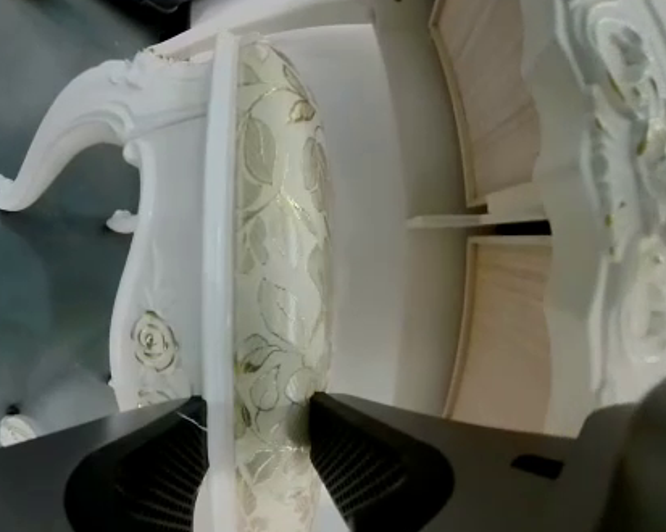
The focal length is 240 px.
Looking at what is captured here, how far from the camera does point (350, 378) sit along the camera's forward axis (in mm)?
455

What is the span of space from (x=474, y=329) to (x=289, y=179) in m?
0.426

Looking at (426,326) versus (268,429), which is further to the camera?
(426,326)

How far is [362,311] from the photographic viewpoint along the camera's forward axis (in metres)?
0.448

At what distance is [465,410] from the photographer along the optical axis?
390 millimetres

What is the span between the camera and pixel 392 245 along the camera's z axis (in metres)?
0.440

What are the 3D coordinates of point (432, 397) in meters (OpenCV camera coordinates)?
(0.209, 0.251, 0.452)

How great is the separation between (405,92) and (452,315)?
0.420 metres

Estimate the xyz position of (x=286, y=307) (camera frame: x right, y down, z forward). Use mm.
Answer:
(-17, 15, 88)

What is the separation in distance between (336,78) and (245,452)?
58.3 cm

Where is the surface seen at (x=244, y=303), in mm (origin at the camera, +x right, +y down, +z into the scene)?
(-31, 13, 81)

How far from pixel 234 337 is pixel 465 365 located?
45.9 centimetres

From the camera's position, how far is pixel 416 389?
0.451 meters

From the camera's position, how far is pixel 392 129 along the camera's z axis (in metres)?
0.434

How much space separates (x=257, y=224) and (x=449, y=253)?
1.400 feet

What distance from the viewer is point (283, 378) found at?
8.6cm

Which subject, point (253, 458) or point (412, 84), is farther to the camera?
point (412, 84)

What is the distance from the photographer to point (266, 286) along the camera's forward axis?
86 mm

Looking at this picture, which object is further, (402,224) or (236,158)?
(402,224)

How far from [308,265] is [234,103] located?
71 millimetres

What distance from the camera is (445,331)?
0.446 metres
